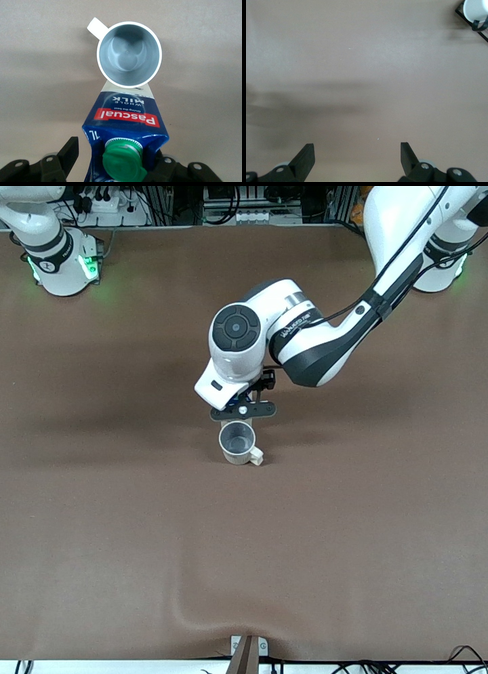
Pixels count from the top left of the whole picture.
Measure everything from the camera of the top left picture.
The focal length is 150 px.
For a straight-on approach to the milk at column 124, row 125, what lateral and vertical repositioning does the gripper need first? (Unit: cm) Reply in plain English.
1.3 cm to the right and 4.0 cm up.

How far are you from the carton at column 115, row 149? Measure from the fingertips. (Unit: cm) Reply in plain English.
About 5.9 cm.

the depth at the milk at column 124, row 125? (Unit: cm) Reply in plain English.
11.8 cm from the camera.

